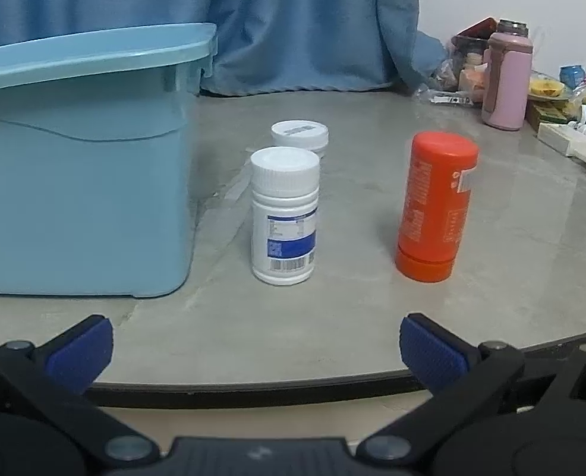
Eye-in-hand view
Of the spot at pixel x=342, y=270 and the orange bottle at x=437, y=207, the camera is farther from the spot at pixel x=342, y=270.
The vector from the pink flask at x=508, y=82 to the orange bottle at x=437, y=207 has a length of 49 cm.
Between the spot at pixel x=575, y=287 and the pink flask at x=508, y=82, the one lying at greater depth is the pink flask at x=508, y=82.
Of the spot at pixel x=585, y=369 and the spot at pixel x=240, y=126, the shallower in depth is the spot at pixel x=585, y=369.
